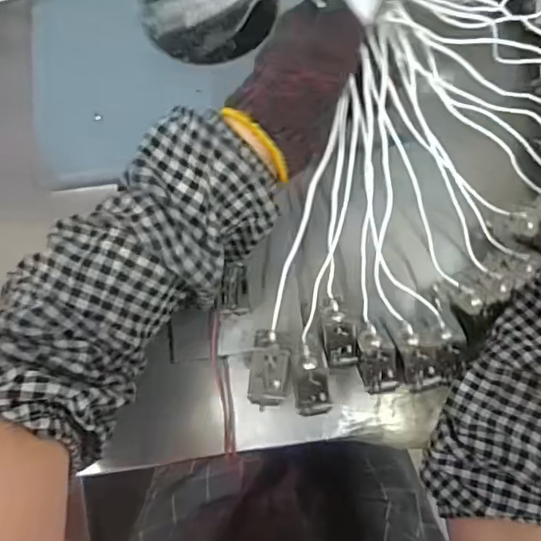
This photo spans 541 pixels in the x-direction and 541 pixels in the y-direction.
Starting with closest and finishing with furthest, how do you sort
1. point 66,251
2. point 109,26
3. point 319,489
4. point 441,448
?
point 66,251, point 441,448, point 109,26, point 319,489

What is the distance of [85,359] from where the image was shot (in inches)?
11.06

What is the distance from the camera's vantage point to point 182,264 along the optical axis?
286 mm

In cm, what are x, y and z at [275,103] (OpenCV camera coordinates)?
(0.3, -9.3, 28.3)

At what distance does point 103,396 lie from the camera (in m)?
0.279

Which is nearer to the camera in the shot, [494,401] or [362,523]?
[494,401]

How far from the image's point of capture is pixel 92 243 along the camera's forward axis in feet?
0.951

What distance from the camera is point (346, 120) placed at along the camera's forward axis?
344mm

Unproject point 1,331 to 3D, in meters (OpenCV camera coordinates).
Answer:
(-0.136, 0.031, 0.271)

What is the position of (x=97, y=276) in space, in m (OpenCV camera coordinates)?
(-0.092, 0.003, 0.282)

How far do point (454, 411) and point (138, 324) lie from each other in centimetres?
20.5

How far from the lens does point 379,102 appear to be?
34.3 centimetres

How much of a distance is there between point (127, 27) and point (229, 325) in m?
0.310

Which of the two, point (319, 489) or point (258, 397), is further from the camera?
point (319, 489)

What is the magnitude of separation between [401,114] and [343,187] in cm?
6.6

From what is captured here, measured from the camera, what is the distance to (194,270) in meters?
0.289

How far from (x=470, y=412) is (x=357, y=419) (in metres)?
0.093

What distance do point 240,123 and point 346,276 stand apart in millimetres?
157

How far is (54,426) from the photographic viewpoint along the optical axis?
0.869 ft

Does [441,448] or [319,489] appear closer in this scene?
[441,448]

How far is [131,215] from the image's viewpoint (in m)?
0.287

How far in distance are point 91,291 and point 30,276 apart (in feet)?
0.121

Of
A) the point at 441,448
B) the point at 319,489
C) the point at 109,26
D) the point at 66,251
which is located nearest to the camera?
the point at 66,251
